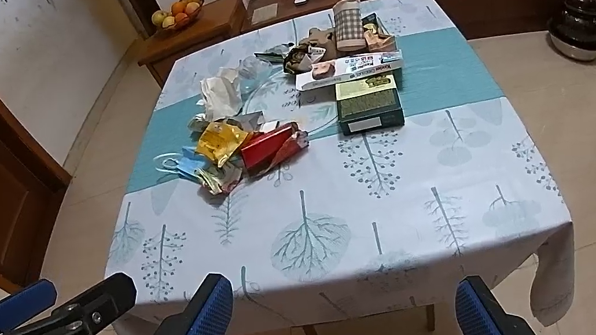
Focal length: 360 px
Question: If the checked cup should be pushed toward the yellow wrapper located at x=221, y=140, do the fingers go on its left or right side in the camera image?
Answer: right

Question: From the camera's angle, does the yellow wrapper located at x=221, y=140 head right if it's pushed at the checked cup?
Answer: yes

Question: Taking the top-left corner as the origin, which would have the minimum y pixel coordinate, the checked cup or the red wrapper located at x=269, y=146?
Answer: the checked cup

